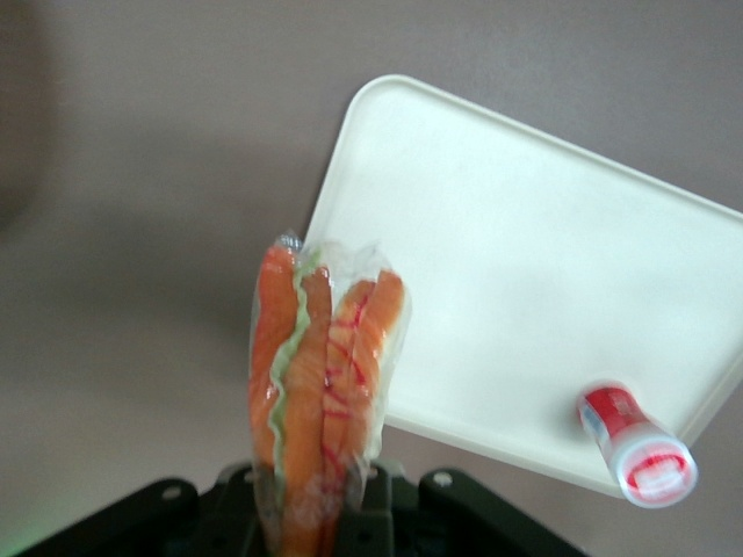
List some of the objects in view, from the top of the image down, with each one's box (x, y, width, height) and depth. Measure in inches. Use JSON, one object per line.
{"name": "white tray", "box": [308, 75, 435, 422], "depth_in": 14.4}
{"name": "red and white bottle", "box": [577, 383, 121, 125], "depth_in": 13.3}

